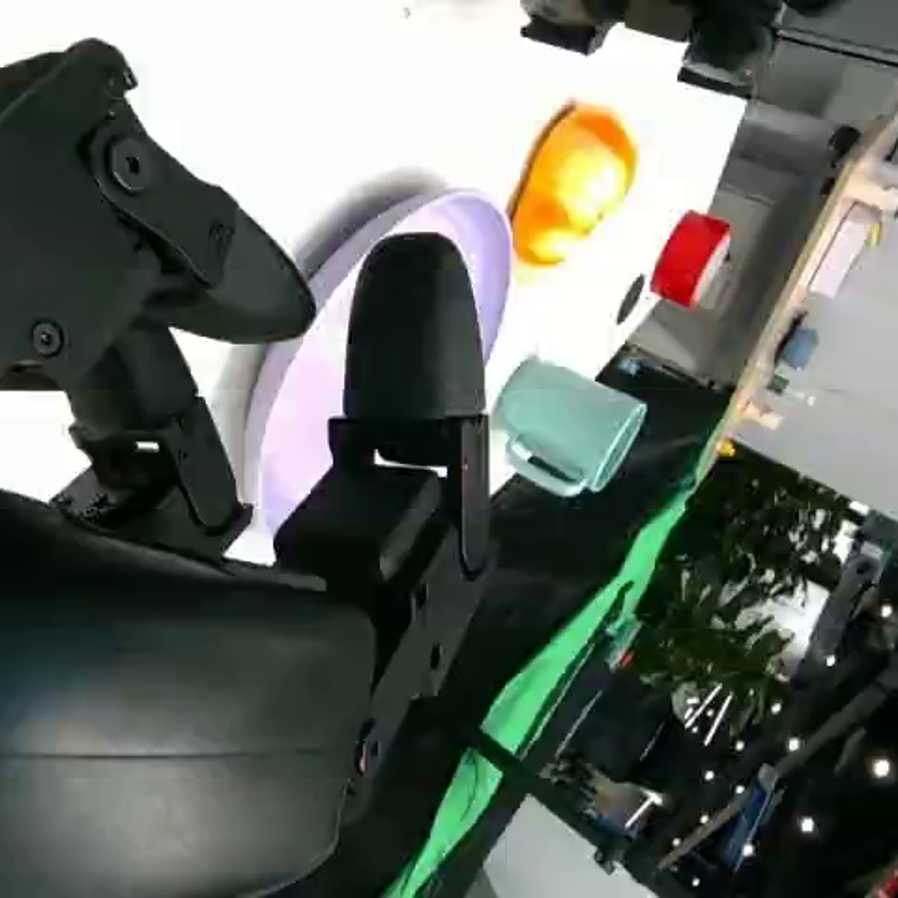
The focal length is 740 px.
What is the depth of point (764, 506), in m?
4.067
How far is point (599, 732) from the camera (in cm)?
350.3
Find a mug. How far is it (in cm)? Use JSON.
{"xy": [565, 429], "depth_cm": 55.4}
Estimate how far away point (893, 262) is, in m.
1.937
